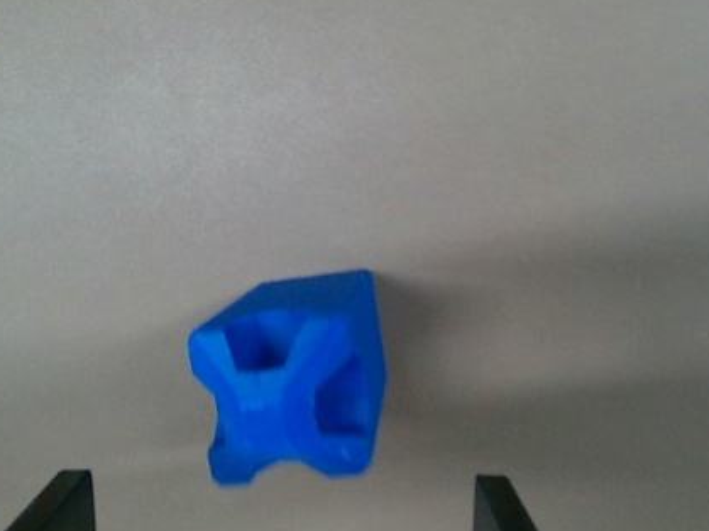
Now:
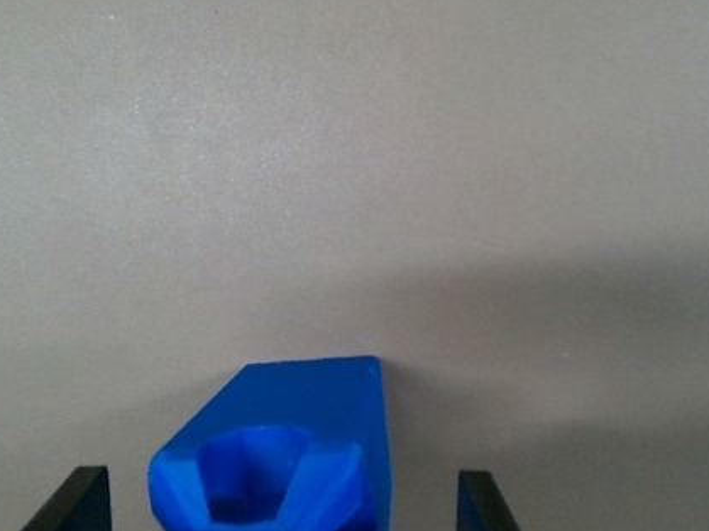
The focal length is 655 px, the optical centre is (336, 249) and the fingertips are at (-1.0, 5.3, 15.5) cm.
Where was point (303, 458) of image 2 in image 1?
[305, 324]
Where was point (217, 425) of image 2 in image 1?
[238, 313]
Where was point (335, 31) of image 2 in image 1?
out of view
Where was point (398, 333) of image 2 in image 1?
[388, 250]
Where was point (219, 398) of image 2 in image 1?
[238, 300]
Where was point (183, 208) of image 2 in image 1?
[201, 155]
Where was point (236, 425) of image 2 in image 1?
[252, 312]
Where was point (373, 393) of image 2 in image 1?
[364, 288]
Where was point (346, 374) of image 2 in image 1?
[342, 279]
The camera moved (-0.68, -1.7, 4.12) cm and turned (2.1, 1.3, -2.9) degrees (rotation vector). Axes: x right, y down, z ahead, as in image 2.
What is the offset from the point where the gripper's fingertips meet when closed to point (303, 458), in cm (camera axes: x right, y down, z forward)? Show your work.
In image 1: (305, 324)
Lens distortion: small
Corrected for the turn = (305, 324) rotated by (-2.1, -1.3, 2.9) degrees = (286, 346)
Parallax in y = 346 - 458 = -112 px
Pixels from centre = 346 - 249 = 97 px
Depth = (focal length * move down - pixels from centre * move ahead) / parallax = (655 * (-1.7) - 97 * 4.12) / (-112) = (-1113.5 - 399.64) / (-112) = -1513.14 / (-112) = 13.5 cm
Right of the camera = (x - centre x) * depth / focal length = (303 - 336) * 13.5 / 655 = -0.7 cm
Down from the camera = (y - centre y) * depth / focal length = (458 - 249) * 13.5 / 655 = 4.3 cm
From the fingertips = (right, down, depth) - fingertips = (-0.7, 4.3, 13.5) - (-1.0, 5.3, 15.5) = (0.3, -1.0, -2.0) cm
Between the fingers? maybe
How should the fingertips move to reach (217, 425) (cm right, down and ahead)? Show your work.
In image 1: (238, 313)
Lens distortion: small
Corrected for the turn = (238, 313) rotated by (-2.1, -1.3, 2.9) degrees = (219, 332)
Parallax in y = 332 - 425 = -93 px
Pixels from centre = 332 - 249 = 83 px
Depth = (focal length * move down - pixels from centre * move ahead) / parallax = (655 * (-1.7) - 83 * 4.12) / (-93) = (-1113.5 - 341.96) / (-93) = -1455.46 / (-93) = 15.7 cm
Right of the camera = (x - centre x) * depth / focal length = (217 - 336) * 15.7 / 655 = -2.9 cm
Down from the camera = (y - centre y) * depth / focal length = (425 - 249) * 15.7 / 655 = 4.2 cm
From the fingertips = (right, down, depth) - fingertips = (-2.9, 4.2, 15.7) - (-1.0, 5.3, 15.5) = (-1.9, -1.1, 0.2) cm
Between the fingers? maybe
